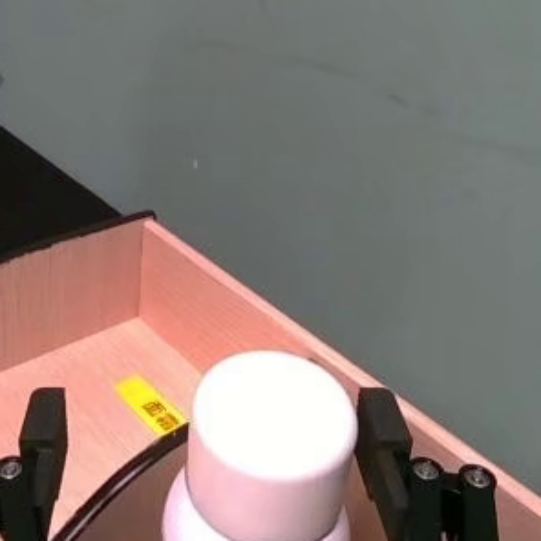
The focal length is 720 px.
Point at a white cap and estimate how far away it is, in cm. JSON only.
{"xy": [275, 421], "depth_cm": 14.8}
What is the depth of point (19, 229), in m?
0.579
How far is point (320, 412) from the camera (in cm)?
15.8
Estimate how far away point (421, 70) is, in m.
0.362
